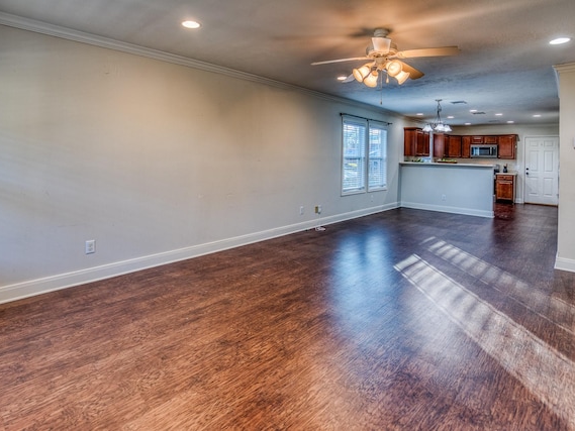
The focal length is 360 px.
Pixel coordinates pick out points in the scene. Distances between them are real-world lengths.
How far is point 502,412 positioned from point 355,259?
9.17 feet

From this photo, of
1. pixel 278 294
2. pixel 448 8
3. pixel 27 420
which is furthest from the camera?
pixel 278 294

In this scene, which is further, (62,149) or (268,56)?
(268,56)

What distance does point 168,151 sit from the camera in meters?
4.30

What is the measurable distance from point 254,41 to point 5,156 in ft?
8.37

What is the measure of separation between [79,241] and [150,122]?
1.51m

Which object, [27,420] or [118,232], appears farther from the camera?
[118,232]

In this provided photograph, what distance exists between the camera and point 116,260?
13.0ft

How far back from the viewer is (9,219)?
10.5 ft

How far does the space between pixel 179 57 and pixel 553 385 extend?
453 centimetres

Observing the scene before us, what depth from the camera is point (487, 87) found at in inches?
221

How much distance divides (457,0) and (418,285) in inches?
99.6

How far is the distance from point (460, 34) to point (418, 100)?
3641mm

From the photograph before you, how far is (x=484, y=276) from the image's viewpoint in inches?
157

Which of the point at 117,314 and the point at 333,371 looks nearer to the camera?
the point at 333,371

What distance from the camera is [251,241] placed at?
5438mm

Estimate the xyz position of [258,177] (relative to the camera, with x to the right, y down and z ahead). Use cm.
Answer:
(-45, -58, 545)

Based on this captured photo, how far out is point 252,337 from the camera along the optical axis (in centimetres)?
261

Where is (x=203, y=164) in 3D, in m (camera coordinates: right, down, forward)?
(-1.10, -0.68, 4.68)

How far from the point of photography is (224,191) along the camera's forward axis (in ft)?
16.4

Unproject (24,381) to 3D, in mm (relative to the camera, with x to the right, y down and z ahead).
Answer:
(-1537, 970, 2081)

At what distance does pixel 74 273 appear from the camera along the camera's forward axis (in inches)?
143

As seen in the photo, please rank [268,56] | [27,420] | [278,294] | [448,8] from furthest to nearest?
[268,56], [278,294], [448,8], [27,420]
